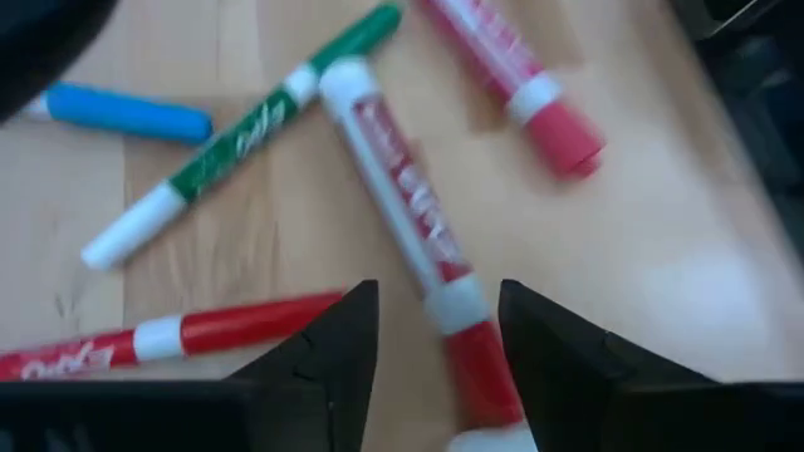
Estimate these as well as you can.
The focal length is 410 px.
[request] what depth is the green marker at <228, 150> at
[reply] 5.1 inches
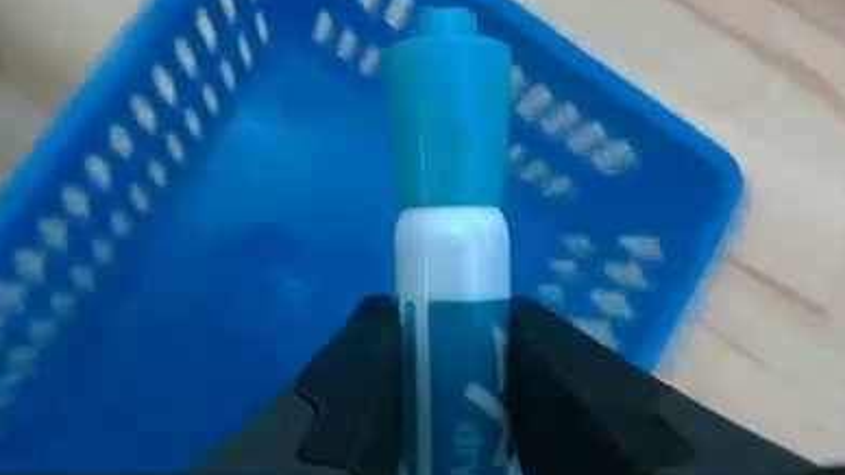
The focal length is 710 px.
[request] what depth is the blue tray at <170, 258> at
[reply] 6.8 inches
